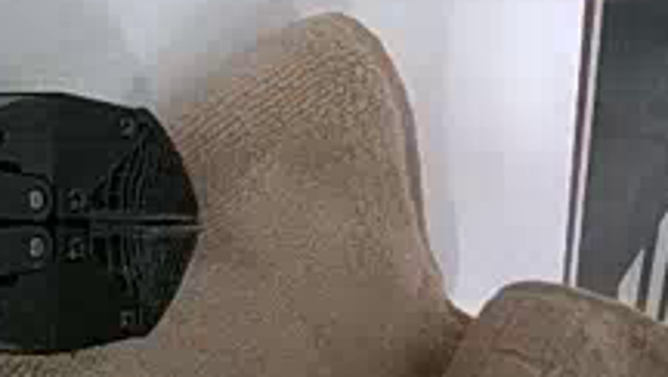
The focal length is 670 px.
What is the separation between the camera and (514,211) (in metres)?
0.433

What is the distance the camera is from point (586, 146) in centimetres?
318.3

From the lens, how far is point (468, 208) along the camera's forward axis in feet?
1.250

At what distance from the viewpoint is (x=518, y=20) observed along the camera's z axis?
1.231 feet

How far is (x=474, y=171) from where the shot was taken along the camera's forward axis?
1.239 feet

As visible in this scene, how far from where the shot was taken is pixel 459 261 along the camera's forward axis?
390mm

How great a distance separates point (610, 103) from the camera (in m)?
3.365

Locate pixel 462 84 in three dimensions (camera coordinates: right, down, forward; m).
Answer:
(0.067, -0.053, 0.344)

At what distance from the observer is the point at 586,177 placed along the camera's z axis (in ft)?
10.972

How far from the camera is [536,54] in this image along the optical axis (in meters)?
0.404

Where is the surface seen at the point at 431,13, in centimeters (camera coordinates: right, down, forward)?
(4.6, -8.1, 31.1)

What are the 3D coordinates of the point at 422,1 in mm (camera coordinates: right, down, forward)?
(40, -84, 303)
